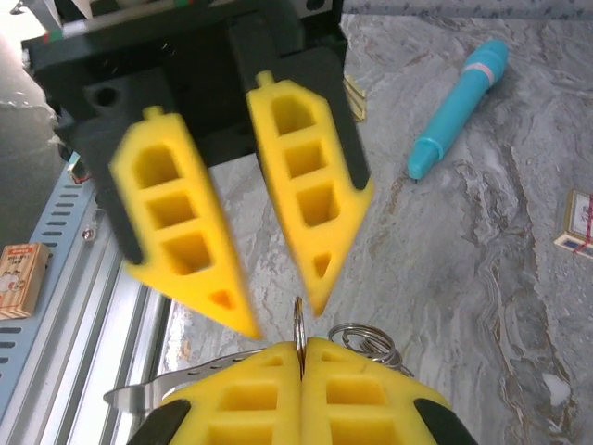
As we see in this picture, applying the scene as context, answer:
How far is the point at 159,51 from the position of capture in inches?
3.84

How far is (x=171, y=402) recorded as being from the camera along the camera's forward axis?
2.52 inches

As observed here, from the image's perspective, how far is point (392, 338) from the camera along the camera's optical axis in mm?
280

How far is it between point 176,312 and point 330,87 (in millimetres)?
244

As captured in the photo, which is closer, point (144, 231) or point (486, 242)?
point (144, 231)

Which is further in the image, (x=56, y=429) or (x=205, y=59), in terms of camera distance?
(x=56, y=429)

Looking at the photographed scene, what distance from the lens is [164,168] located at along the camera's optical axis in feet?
0.32

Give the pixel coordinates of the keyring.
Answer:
[298,319]

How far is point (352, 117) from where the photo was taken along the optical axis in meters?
0.10

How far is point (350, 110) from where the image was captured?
9.8 cm

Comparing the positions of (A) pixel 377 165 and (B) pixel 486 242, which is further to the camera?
(A) pixel 377 165

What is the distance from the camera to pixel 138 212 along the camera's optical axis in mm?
90

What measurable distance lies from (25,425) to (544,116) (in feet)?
1.90

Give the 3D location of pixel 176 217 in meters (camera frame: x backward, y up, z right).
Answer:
(-0.099, 0.001, -0.033)

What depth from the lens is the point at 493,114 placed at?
0.43 metres

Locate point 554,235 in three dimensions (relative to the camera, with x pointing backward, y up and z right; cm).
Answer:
(-33.6, -1.1, 24.1)

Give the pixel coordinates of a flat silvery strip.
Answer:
(157, 394)

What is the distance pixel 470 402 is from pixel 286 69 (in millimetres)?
266

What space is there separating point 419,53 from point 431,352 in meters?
0.40
